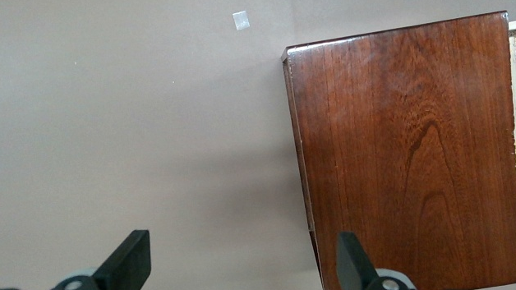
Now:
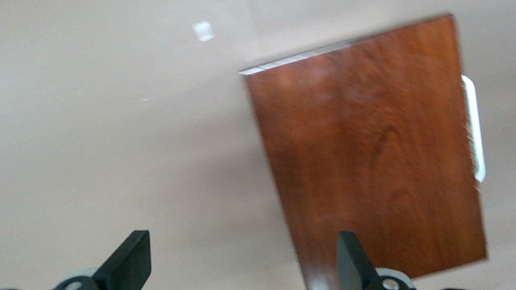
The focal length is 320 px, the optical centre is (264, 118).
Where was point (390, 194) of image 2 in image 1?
[425, 194]
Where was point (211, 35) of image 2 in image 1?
[247, 25]
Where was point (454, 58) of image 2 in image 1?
[503, 57]
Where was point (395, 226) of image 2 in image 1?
[427, 230]
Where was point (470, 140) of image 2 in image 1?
[513, 145]
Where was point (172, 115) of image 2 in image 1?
[197, 101]
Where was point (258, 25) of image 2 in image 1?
[295, 20]
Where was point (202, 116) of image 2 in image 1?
[228, 105]
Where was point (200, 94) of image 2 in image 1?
[229, 83]
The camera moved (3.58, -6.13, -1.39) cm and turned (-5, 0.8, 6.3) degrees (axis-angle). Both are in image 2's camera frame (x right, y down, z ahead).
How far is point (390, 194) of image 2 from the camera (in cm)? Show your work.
In image 1: (425, 194)
Lens distortion: small
Corrected for the turn = (425, 194) rotated by (5, -0.8, -6.3) degrees = (423, 147)
Parallax in y = 147 - 194 = -47 px
Pixels from centre = 147 - 118 = 29 px
Depth = (focal length * move down - pixels from centre * move ahead) / parallax = (320 * (-6.13) - 29 * (-1.39)) / (-47) = (-1961.6 - (-40.31)) / (-47) = -1921.29 / (-47) = 40.9 cm
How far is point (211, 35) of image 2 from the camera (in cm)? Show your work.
In image 1: (247, 25)
Lens distortion: small
Corrected for the turn = (247, 25) rotated by (5, -0.8, -6.3) degrees = (230, -3)
Parallax in y = -3 - 35 = -38 px
Pixels from centre = -3 - 118 = -121 px
Depth = (focal length * move down - pixels from centre * move ahead) / parallax = (320 * (-6.13) - (-121) * (-1.39)) / (-38) = (-1961.6 - 168.19) / (-38) = -2129.79 / (-38) = 56.0 cm
